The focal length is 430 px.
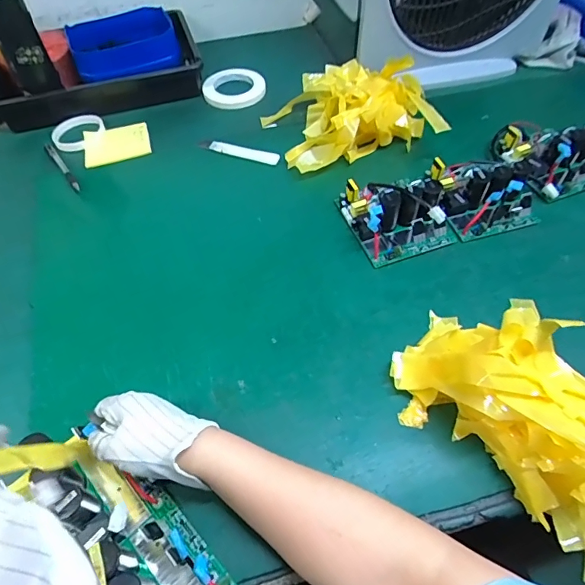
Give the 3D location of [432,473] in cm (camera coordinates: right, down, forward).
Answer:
(13.5, 17.6, 41.6)

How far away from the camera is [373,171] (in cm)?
68.7

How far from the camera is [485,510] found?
0.399 meters

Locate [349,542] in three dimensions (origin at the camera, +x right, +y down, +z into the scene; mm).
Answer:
(42, 183, 315)

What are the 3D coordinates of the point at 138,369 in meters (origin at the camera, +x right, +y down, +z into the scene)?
(-0.177, 0.089, 0.495)

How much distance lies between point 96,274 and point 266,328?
0.816ft

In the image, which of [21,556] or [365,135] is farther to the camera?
[365,135]

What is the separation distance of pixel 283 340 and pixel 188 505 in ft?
0.644

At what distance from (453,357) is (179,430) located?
0.870 ft

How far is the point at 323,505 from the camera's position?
332 mm

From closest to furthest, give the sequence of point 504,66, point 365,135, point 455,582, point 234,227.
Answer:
point 455,582 → point 234,227 → point 365,135 → point 504,66

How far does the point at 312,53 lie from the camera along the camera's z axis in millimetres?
919

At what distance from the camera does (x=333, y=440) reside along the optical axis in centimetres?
43.9

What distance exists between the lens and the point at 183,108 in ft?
2.639

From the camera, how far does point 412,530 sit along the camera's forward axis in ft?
1.081

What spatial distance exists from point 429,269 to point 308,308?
170 mm

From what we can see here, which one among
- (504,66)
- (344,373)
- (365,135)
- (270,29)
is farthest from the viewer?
(270,29)

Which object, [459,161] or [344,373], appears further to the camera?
[459,161]

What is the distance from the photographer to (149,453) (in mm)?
361

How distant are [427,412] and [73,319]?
1.410 ft

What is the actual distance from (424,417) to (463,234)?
0.906 feet

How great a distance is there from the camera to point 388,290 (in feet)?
1.786

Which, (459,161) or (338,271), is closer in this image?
(338,271)
